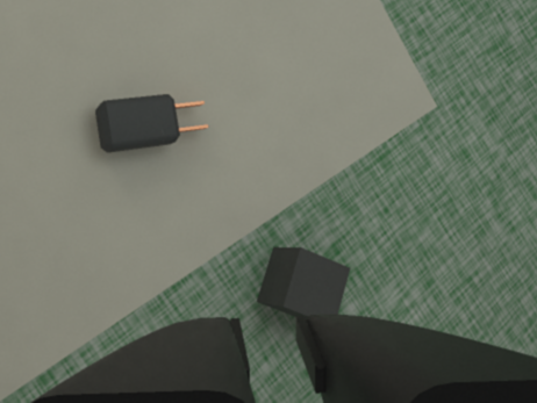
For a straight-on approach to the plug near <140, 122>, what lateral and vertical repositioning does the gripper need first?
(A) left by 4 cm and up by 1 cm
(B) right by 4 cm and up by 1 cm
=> A
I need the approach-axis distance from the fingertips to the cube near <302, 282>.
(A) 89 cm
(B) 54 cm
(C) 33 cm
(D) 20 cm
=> D
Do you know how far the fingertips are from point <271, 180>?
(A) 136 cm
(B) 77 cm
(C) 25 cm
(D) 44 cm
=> C
